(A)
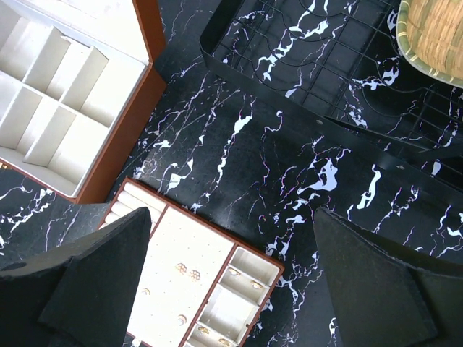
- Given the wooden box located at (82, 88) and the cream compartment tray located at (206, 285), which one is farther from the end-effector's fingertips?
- The wooden box.
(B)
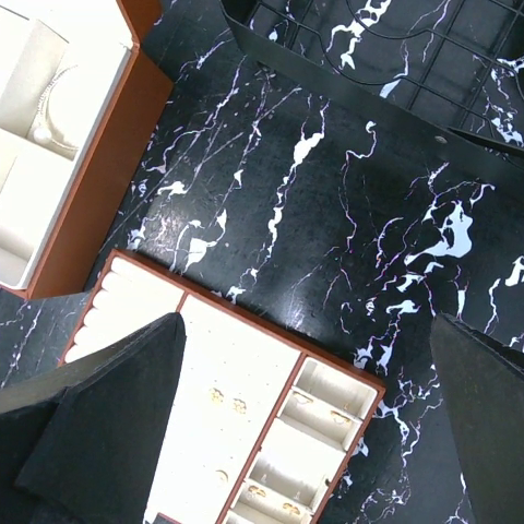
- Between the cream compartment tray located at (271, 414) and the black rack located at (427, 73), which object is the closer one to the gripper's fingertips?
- The cream compartment tray.
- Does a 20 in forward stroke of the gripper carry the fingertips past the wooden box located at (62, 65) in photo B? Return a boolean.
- True
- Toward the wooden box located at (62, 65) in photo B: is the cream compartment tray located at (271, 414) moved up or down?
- Up.
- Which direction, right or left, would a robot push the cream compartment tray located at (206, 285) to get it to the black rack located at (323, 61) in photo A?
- Right.
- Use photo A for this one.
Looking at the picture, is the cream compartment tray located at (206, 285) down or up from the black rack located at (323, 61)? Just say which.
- Down.
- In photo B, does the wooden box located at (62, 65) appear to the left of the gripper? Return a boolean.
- True
